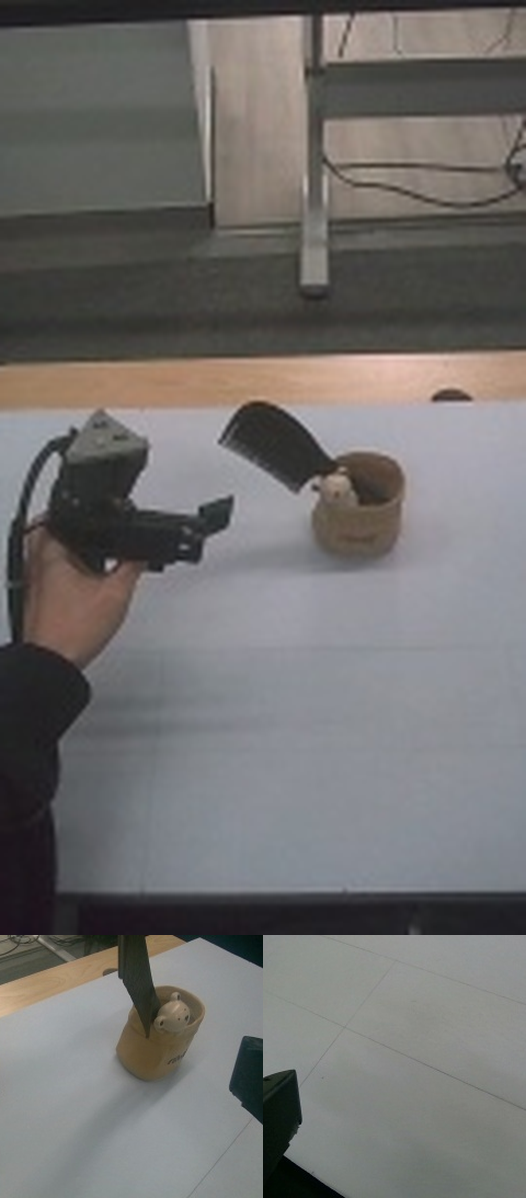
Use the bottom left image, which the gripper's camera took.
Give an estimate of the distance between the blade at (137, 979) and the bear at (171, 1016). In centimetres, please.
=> approximately 6.5cm
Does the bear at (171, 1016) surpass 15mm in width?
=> yes
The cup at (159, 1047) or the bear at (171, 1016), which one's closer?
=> the bear
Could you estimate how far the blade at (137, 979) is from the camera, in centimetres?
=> approximately 14.8cm
